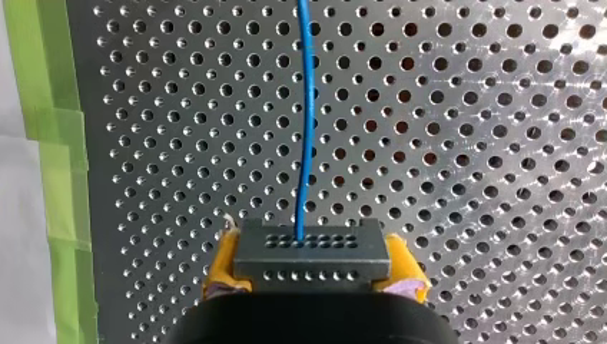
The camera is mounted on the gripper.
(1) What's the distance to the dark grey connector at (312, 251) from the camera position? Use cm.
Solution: Roughly 11.7cm.
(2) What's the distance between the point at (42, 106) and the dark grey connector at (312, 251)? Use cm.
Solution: Roughly 29.9cm.
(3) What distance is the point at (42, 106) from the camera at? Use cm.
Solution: Roughly 32.6cm.
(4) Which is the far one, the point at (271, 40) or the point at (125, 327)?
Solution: The point at (125, 327).
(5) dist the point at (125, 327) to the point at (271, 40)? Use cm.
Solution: Roughly 26.9cm.
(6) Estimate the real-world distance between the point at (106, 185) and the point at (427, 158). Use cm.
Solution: Roughly 24.1cm.
